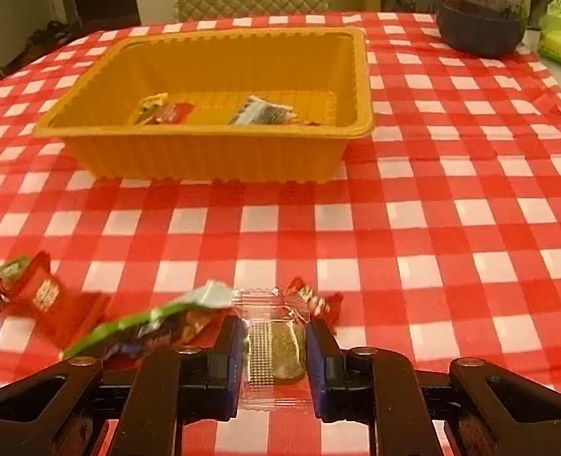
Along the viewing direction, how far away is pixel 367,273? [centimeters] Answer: Roughly 31.8cm
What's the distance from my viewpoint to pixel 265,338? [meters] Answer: Roughly 0.132m
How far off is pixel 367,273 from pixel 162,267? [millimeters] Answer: Roughly 141mm
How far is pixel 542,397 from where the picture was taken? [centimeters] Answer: Roughly 7.3cm
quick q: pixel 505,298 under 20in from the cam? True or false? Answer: True
